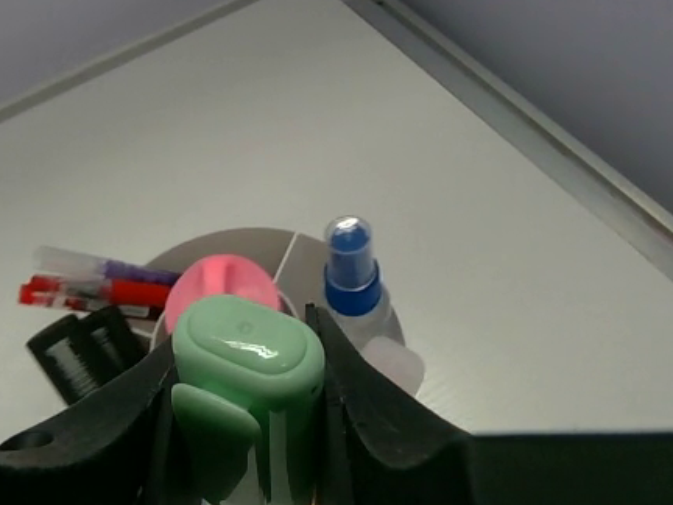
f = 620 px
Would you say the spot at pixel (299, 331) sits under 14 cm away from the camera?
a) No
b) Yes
b) Yes
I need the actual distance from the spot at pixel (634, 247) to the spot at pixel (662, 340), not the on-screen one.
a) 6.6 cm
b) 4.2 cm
a) 6.6 cm
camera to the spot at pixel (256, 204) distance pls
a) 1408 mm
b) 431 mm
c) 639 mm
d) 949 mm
b) 431 mm
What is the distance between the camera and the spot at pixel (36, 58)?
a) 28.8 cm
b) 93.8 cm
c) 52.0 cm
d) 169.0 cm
c) 52.0 cm
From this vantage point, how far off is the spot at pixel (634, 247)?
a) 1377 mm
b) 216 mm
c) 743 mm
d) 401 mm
d) 401 mm
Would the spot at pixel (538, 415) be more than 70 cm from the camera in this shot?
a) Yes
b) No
b) No
